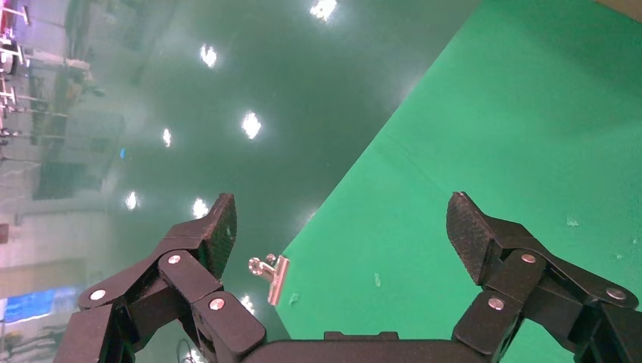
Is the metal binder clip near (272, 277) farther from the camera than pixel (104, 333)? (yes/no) Yes.
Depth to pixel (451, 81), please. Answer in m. Somewhere near 0.317 m.
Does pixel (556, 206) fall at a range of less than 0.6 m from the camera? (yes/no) Yes.
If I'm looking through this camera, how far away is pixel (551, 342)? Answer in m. 0.272 m from the camera.
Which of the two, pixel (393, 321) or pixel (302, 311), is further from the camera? Farther: pixel (302, 311)
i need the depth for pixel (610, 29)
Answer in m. About 0.244 m.
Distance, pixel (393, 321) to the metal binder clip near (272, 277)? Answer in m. approx 0.199 m
